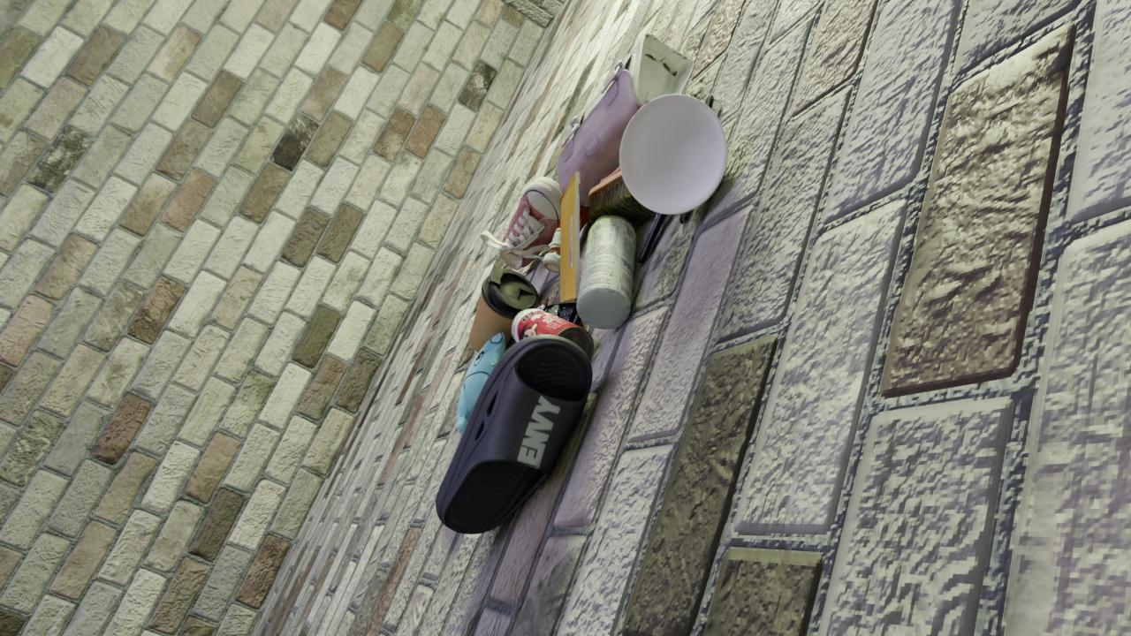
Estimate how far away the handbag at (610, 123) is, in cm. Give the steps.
Edge pixels: (673, 49), (561, 189)
Real size parallel to the image plane ≈ 23.8 cm
Size in pixels = √((673 - 561)² + (189 - 49)²) = 179 px
Focal length ≈ 810 px
Distance from the camera = focal length × real size / size in pixels = 810 × 23.8 / 179 = 107.7 cm
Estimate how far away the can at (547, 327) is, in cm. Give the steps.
Edge pixels: (512, 322), (593, 341)
Real size parallel to the image plane ≈ 9.9 cm
Size in pixels = √((593 - 512)² + (341 - 322)²) = 83 px
Distance from the camera = focal length × real size / size in pixels = 810 × 9.9 / 83 = 96.6 cm
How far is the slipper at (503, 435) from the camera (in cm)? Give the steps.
Edge pixels: (563, 338), (466, 534)
Real size parallel to the image plane ≈ 22.6 cm
Size in pixels = √((563 - 466)² + (534 - 338)²) = 219 px
Distance from the camera = focal length × real size / size in pixels = 810 × 22.6 / 219 = 83.6 cm
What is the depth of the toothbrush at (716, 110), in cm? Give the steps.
Edge pixels: (713, 95), (684, 224)
Real size parallel to the image plane ≈ 14.5 cm
Size in pixels = √((713 - 684)² + (224 - 95)²) = 132 px
Distance from the camera = focal length × real size / size in pixels = 810 × 14.5 / 132 = 89.0 cm
